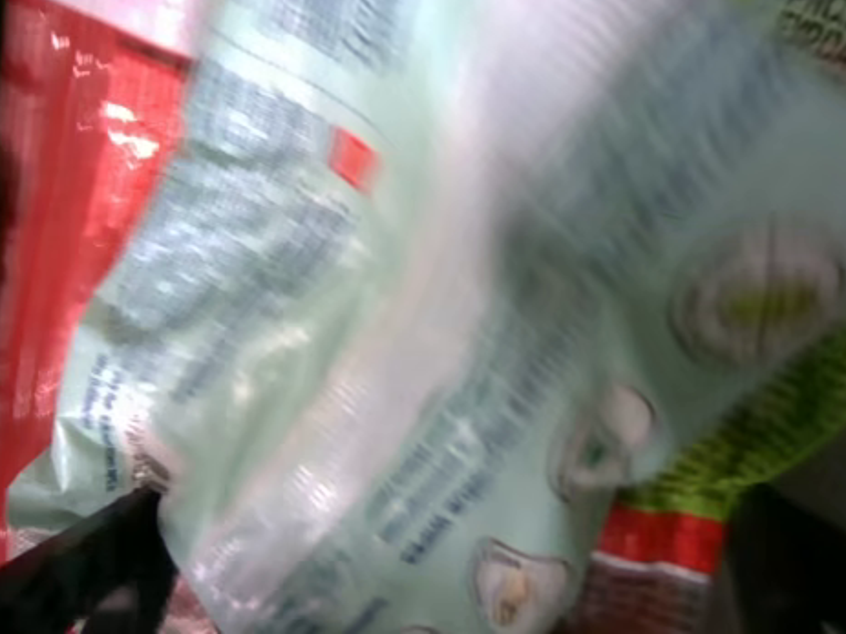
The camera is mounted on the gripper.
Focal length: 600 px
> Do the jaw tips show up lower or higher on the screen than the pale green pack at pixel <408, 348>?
lower
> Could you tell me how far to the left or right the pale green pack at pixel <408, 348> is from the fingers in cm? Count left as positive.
0.6
